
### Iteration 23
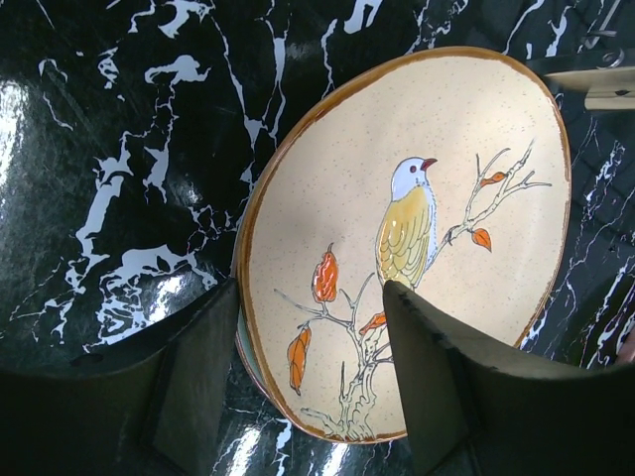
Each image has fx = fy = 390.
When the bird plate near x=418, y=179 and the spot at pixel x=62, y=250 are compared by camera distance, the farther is the bird plate near x=418, y=179.
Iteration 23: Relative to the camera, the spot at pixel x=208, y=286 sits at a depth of 17.7 cm.

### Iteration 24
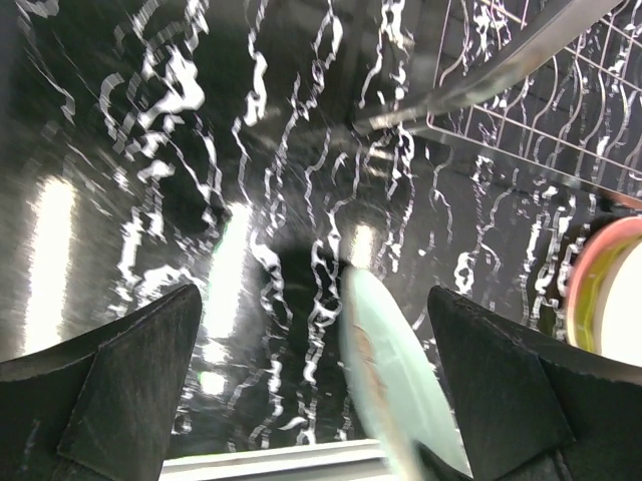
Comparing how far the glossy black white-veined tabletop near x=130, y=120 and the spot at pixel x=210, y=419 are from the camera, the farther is the spot at pixel x=210, y=419.
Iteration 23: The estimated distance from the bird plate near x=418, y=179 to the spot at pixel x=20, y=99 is 16.0 cm.
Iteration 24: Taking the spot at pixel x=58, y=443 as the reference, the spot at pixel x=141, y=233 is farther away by 21.2 cm.
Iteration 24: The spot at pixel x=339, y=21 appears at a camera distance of 31.4 cm.
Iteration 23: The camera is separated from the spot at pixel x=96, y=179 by 14.4 cm.
